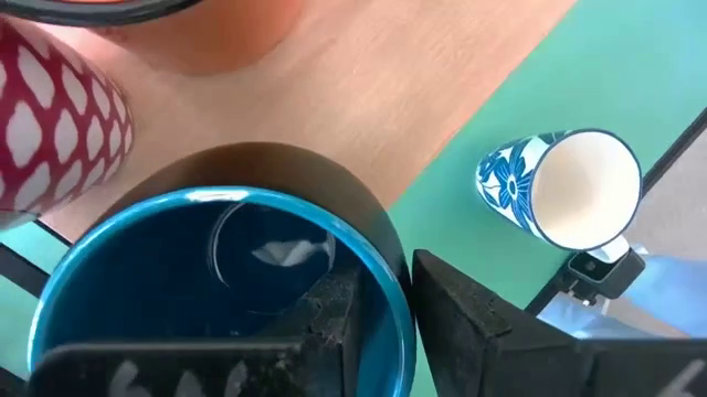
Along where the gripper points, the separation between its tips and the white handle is 5.4 in.
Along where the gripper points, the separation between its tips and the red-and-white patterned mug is 0.6 in.
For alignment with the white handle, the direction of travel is right.
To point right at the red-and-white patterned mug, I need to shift 4.0 in left and 1.7 in up.
